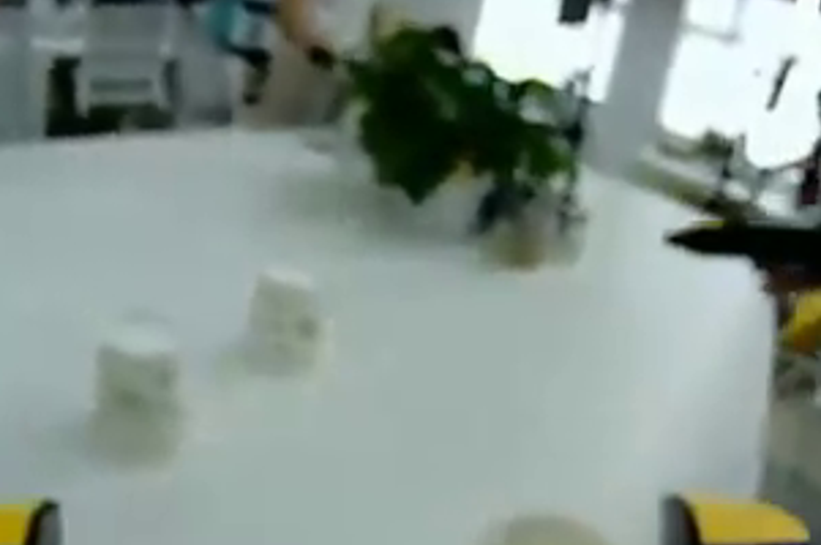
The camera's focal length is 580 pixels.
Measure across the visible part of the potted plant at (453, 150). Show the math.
Actual size ≈ 21.5 cm
Endpoints: (423, 202), (497, 78)
Size in pixels = √((497 - 423)² + (202 - 78)²) = 144 px
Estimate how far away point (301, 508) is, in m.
0.349
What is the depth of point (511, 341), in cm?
61.7
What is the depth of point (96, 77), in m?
2.571
